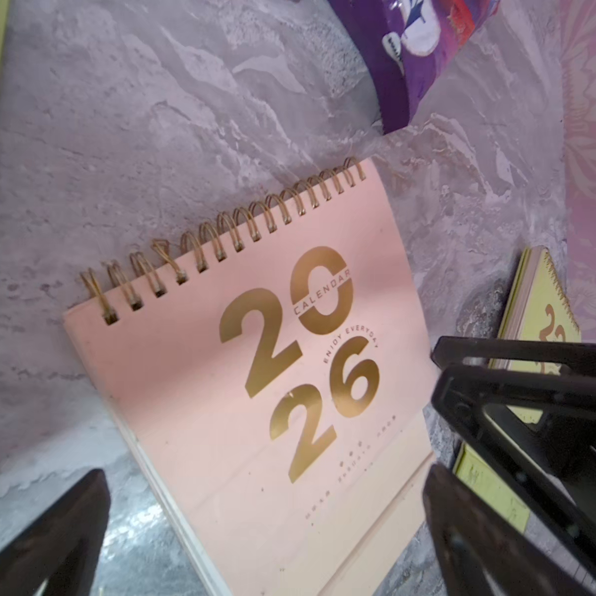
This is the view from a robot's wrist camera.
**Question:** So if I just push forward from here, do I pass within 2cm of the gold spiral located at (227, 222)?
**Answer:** Nope

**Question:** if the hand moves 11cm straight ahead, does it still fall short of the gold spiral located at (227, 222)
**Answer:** Nope

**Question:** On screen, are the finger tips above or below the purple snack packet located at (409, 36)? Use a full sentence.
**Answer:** The finger tips appear below the purple snack packet located at (409, 36) in the 2D image.

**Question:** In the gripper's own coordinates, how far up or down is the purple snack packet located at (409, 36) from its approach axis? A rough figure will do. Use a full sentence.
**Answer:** The gripper's vertical error to the purple snack packet located at (409, 36), expressed in its own frame, is 12cm up.

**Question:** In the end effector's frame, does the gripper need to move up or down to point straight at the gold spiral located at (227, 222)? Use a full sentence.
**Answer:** For pointing at the gold spiral located at (227, 222), the required vertical shift in the gripper's own frame is up.

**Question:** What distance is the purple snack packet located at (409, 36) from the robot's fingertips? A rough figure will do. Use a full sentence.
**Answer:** From the fingertips, the distance to the purple snack packet located at (409, 36) comes to 19cm.

